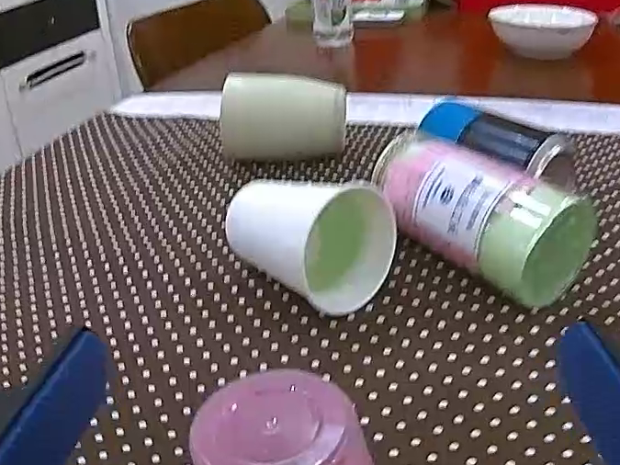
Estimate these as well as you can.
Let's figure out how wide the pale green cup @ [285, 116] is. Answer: Roughly 7.7 cm.
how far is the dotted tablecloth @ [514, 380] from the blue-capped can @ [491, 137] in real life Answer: Roughly 17.9 cm.
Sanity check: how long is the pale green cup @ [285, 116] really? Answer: Roughly 11.1 cm.
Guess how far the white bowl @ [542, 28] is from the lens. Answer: Roughly 74.8 cm.
